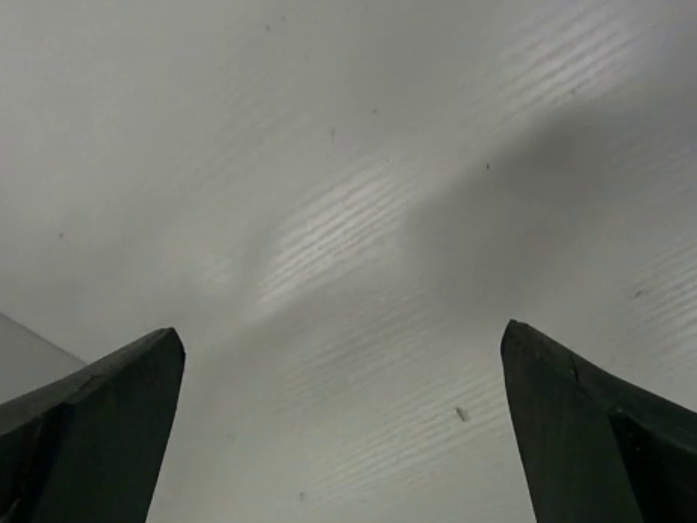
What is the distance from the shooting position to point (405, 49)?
0.23 metres

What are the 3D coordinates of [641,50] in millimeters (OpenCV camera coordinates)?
(101, -72, 201)

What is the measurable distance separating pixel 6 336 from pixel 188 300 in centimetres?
10.3

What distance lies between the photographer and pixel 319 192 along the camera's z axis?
0.821ft

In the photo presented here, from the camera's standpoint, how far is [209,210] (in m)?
0.27

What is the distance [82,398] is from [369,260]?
163 mm

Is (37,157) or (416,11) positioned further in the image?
(37,157)

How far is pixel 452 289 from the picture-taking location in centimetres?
24.1

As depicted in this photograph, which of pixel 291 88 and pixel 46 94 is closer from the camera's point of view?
pixel 291 88

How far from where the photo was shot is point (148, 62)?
0.26 m

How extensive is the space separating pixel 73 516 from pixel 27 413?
1.8 cm

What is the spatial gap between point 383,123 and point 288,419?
5.59 inches

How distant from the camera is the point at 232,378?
11.23 inches

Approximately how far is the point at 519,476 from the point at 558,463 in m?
0.15

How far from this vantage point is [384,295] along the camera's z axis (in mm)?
251

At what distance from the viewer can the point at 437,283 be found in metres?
0.24

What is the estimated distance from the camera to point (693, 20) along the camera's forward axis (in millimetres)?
194

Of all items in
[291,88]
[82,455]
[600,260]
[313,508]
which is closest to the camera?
[82,455]

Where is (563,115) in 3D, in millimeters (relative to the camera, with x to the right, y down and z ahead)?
(78, -53, 213)

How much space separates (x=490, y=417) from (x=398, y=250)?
8.0 centimetres

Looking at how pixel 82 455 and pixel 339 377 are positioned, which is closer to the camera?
pixel 82 455

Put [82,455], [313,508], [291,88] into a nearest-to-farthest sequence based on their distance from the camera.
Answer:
[82,455] < [291,88] < [313,508]

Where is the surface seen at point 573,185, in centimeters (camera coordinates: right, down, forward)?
(8.3, -2.8, 21.7)
